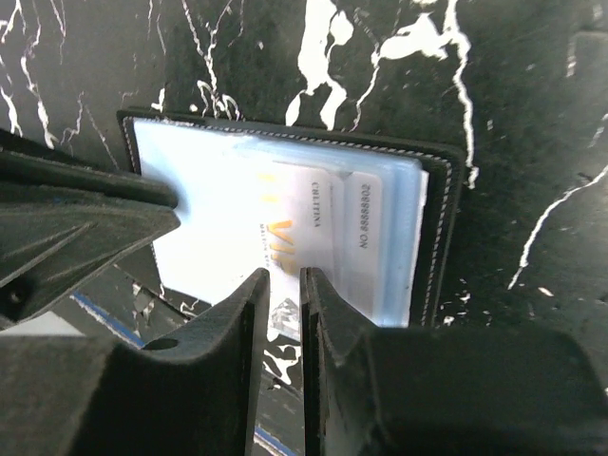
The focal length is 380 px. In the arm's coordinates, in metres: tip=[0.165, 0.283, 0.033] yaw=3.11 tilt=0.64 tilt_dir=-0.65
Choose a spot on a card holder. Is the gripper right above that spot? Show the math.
Card holder: pixel (442, 161)
Going straight down, the gripper lands at: (296, 262)
Error right in the picture ≈ 0.047 m
Error up in the picture ≈ 0.050 m
Picture right, in the arm's axes = (cos(yaw), sin(yaw)) = (cos(3.11), sin(3.11)) = (-1.000, 0.032)
Picture up, in the arm's axes = (-sin(yaw), cos(yaw)) = (-0.032, -1.000)
Move = error right * picture right + error up * picture up = 0.047 * (-1.000, 0.032) + 0.050 * (-0.032, -1.000) = (-0.049, -0.048) m
Target = tip + move = (0.165, 0.283) + (-0.049, -0.048) = (0.116, 0.235) m
Distance to move = sqrt((-0.049)^2 + (-0.048)^2) = 0.069 m
Lined up (within 0.02 m)? 0.069 >= 0.02, so no
